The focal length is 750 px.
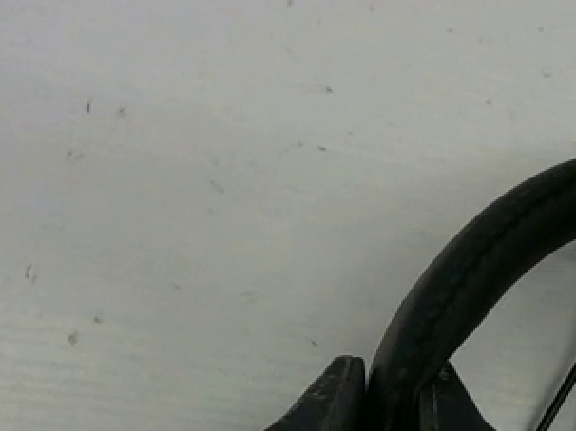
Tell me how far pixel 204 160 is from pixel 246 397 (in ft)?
0.200

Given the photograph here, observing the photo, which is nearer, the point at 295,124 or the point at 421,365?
the point at 421,365

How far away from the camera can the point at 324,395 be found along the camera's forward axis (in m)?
0.120

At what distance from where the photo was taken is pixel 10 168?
7.57 inches

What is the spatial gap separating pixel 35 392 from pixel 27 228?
1.52 inches

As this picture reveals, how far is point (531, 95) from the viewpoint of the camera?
0.209 metres

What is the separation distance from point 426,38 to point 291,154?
0.178 feet

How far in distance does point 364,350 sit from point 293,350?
1.7cm

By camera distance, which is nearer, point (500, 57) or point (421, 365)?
point (421, 365)

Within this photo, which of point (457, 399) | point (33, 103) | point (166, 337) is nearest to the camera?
point (457, 399)

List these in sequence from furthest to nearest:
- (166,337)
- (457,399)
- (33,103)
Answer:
(33,103), (166,337), (457,399)

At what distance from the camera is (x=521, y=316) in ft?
0.606

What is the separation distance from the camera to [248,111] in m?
0.202

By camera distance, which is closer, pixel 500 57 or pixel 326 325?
pixel 326 325

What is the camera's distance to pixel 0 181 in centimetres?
19.1

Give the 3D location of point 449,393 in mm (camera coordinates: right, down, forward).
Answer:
(26, 29, 116)

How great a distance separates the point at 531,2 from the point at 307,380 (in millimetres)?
132

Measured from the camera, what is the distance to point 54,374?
0.174 meters

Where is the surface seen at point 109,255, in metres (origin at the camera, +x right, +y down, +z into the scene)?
(-0.041, 0.010, 0.185)

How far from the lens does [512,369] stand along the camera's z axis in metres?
0.179

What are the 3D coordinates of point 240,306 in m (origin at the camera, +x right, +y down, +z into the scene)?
(-0.011, 0.022, 0.182)

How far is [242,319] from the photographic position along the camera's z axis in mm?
181

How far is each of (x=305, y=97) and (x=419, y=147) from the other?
0.108ft
